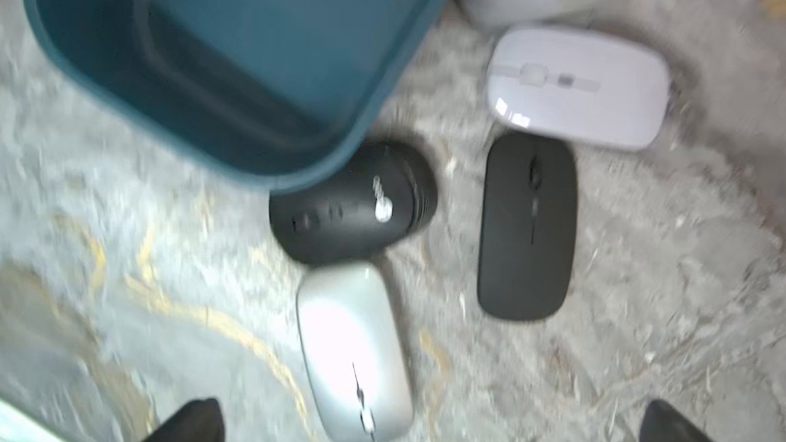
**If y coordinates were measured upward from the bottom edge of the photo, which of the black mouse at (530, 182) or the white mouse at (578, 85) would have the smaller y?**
the black mouse

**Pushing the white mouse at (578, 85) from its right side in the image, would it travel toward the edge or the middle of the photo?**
the middle

